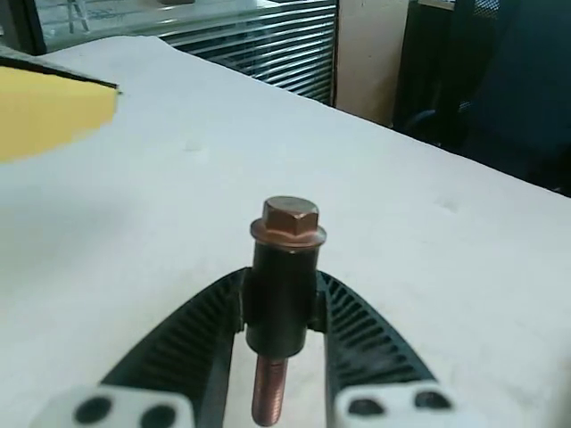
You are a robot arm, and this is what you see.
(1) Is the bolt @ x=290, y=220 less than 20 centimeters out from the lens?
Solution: yes
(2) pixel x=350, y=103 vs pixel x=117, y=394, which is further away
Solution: pixel x=350, y=103
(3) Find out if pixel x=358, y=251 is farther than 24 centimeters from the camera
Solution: yes
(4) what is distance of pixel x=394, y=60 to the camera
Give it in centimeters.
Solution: about 131.0 centimeters
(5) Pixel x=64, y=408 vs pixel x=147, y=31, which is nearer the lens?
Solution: pixel x=64, y=408
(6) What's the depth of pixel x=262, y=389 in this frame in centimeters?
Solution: about 13.4 centimeters
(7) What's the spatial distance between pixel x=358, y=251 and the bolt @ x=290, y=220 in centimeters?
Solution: about 20.1 centimeters
